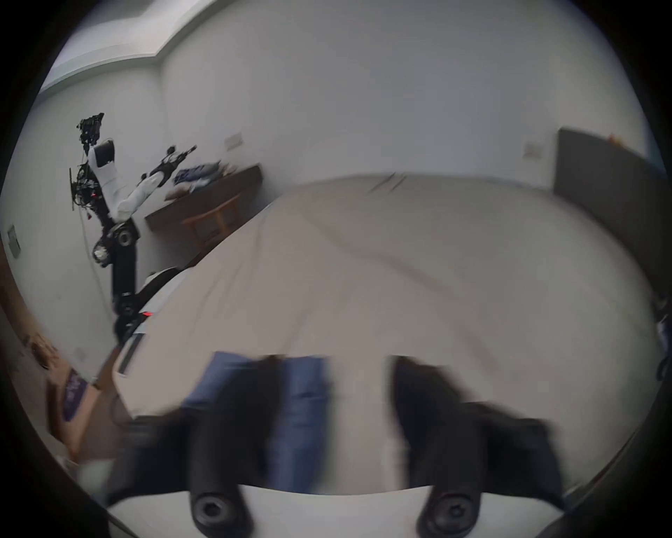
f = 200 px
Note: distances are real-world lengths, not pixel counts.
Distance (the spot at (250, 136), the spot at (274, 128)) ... 21.6 cm
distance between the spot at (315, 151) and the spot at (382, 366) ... 130.8 cm
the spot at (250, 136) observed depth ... 116.2 cm
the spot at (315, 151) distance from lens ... 117.1 cm
